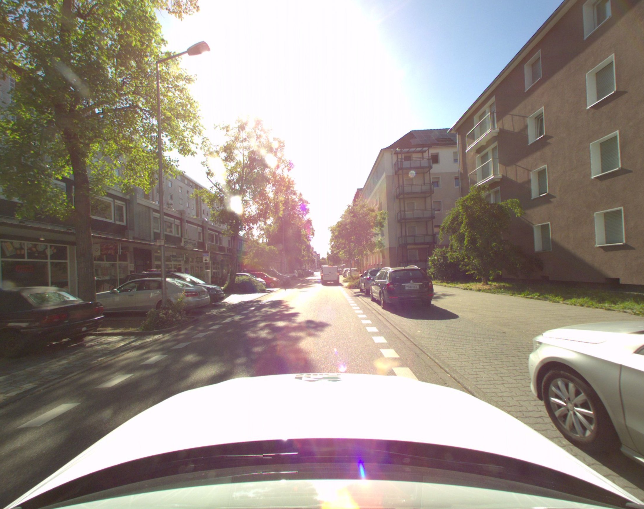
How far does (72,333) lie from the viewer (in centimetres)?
611

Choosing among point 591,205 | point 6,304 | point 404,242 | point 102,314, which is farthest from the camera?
point 404,242

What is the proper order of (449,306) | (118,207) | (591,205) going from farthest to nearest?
(118,207) > (591,205) > (449,306)

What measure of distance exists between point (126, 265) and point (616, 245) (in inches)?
1027

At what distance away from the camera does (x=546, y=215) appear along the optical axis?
1439cm

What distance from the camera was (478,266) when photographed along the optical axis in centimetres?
1549

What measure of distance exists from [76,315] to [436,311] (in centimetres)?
958

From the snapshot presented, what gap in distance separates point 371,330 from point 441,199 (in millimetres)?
30856

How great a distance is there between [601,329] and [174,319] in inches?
357

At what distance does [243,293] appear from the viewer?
69.7 ft

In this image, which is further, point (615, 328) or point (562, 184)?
point (562, 184)

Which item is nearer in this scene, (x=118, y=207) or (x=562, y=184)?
(x=562, y=184)

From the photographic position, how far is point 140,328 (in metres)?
8.22

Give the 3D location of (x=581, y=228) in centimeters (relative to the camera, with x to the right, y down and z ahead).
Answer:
(1100, -107, 1249)

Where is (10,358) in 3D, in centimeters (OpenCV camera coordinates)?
(-625, 205, 547)

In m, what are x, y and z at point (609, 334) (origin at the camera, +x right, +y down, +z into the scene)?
(2.17, 0.60, 2.20)

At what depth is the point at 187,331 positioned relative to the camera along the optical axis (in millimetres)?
7927

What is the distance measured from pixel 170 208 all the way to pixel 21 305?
2302cm

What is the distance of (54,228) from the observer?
1426 centimetres

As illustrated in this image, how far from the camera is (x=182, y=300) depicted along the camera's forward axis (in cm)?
1032

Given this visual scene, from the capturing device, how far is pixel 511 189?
55.5 ft

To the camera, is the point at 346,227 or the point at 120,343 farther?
the point at 346,227

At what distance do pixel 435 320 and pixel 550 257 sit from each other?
1031 cm
